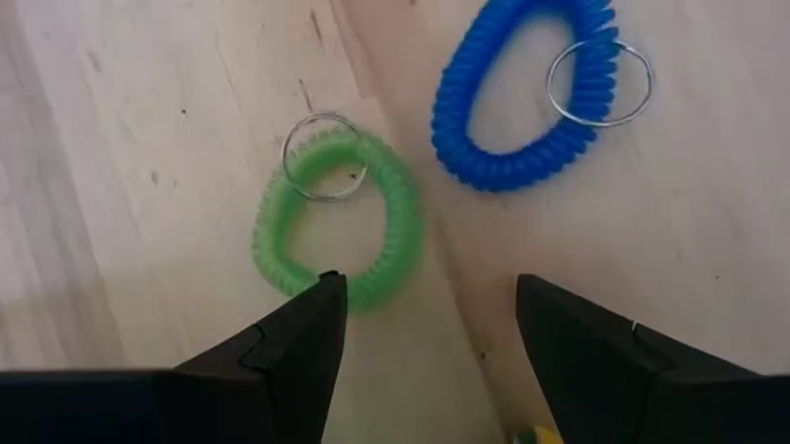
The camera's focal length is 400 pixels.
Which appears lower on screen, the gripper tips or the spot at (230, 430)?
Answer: the spot at (230, 430)
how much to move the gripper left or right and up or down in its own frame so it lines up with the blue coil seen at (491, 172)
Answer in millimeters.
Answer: 15 mm right; 32 mm up
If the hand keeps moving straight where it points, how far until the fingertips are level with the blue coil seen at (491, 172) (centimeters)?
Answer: 0.8 cm
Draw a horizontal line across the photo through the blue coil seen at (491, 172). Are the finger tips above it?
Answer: no
